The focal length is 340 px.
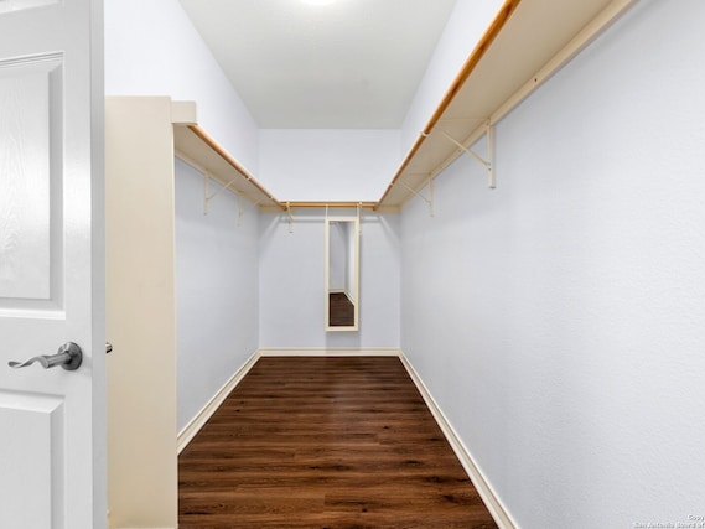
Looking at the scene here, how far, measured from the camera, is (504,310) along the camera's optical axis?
1556 mm

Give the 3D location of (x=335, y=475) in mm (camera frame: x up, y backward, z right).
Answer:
(-1193, -1929, -100)

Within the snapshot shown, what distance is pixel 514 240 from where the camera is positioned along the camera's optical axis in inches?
57.8

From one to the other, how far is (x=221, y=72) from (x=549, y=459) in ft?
11.1

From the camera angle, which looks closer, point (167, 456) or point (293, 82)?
point (167, 456)

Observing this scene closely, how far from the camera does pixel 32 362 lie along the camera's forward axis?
0.80 meters

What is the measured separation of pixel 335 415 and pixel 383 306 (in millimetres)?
1920

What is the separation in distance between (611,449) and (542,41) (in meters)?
1.20

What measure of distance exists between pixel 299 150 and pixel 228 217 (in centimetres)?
160

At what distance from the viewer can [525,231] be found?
4.54ft

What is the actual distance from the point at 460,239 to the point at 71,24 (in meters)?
1.94

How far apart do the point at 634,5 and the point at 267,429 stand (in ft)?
9.00

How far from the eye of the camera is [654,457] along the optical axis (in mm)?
820

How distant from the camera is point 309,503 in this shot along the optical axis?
1704mm

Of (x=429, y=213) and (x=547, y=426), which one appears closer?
(x=547, y=426)

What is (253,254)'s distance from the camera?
159 inches

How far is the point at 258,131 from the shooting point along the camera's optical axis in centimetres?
419

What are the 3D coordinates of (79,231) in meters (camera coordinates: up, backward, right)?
(0.09, -0.85, -0.70)

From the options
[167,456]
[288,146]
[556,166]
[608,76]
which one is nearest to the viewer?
[608,76]

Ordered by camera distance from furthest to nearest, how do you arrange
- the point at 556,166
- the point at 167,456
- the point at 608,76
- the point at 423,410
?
the point at 423,410, the point at 167,456, the point at 556,166, the point at 608,76

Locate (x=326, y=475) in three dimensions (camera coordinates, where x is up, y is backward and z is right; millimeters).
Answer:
(-1192, -1925, -149)

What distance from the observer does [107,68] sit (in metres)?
1.49

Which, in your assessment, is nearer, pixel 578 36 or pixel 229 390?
pixel 578 36
